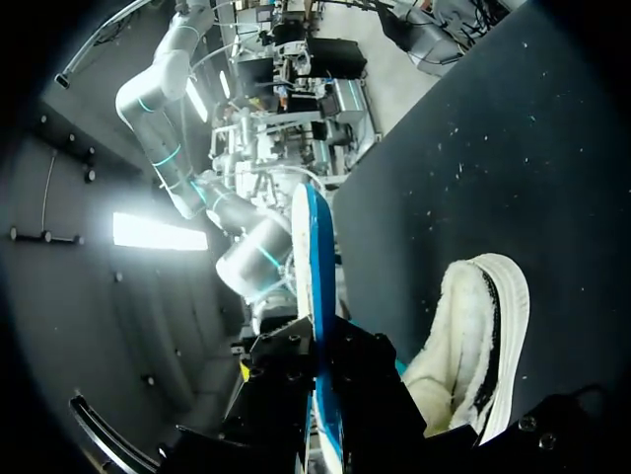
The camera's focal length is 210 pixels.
the insole at column 317, row 267 camera depth - 9 centimetres.
pixel column 361, row 142 depth from viewpoint - 184 centimetres.
camera proximity pixel column 241, row 249 vs pixel column 393, row 167 - Pixel column 393, row 167.
pixel column 283, row 116 observed depth - 181 centimetres.
measured depth of pixel column 176, row 191 - 48 centimetres.
pixel column 446, row 260 z-depth - 21 centimetres.
depth reading for pixel column 396, row 144 - 26 centimetres.
